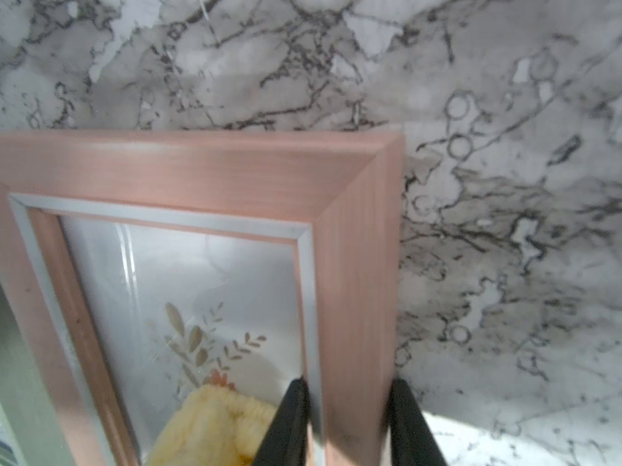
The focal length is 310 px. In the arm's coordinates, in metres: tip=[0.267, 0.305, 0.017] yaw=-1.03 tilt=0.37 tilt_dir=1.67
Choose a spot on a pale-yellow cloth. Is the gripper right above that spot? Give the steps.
Pale-yellow cloth: pixel (207, 444)
Going straight down, the gripper lands at: (353, 403)
Error right in the image ≈ -0.040 m
Error up in the image ≈ -0.010 m
Image right, in the arm's axes = (cos(yaw), sin(yaw)) = (cos(-1.03), sin(-1.03)) = (0.515, -0.857)
Image up, in the arm's axes = (-sin(yaw), cos(yaw)) = (0.857, 0.515)
Move = error right × image right + error up × image up = -0.040 × (0.515, -0.857) + (-0.010) × (0.857, 0.515) = (-0.029, 0.029) m
Goal = tip + move = (0.267, 0.305) + (-0.029, 0.029) = (0.238, 0.334) m
Length of the move = √((-0.029)² + 0.029²) = 0.041 m
Lined up (within 0.02 m)? 0.041 ≥ 0.02, so no
